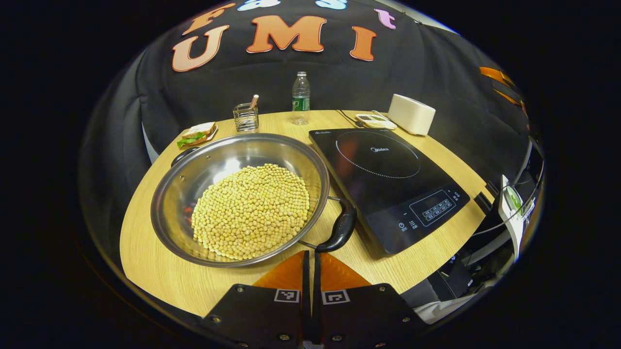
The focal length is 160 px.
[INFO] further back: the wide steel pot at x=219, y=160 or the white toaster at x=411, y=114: white toaster
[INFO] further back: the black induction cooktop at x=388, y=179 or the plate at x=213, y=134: plate
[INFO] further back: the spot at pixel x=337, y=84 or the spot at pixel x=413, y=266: spot at pixel x=337, y=84
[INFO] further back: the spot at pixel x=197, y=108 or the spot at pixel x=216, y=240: spot at pixel x=197, y=108
